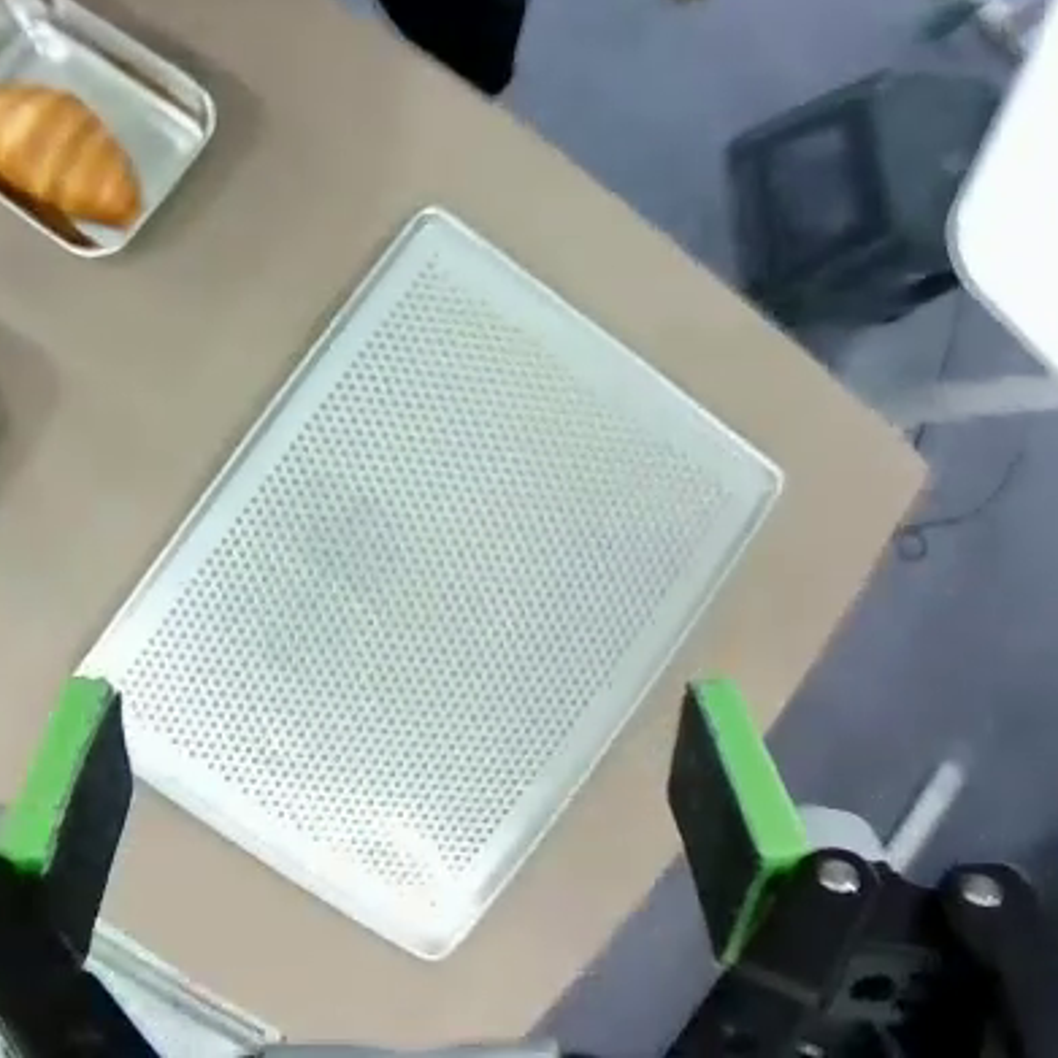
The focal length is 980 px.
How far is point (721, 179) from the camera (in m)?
1.60
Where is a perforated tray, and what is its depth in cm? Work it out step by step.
Location: (437, 575)
Opposite edges: (241, 847), (613, 338)
Span in the image = √((613 − 241)² + (847 − 338)²) = 630 px
Actual span ≈ 41.3 cm
Depth = focal length × actual span / span in the image = 980 × 41.3 / 630 = 64.2 cm
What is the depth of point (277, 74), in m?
0.62
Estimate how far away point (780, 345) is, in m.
0.64
